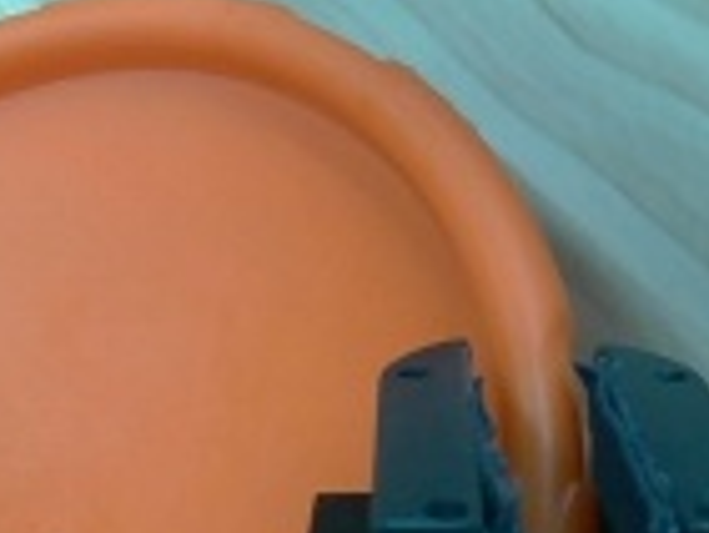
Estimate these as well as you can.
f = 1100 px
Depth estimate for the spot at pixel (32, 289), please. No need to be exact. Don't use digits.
sixteen centimetres
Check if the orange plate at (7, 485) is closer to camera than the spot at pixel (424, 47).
yes
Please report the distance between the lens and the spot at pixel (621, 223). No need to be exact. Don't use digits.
sixteen centimetres
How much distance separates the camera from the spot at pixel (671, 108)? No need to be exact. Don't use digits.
sixteen centimetres
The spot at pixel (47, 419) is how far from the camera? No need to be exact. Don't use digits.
fifteen centimetres
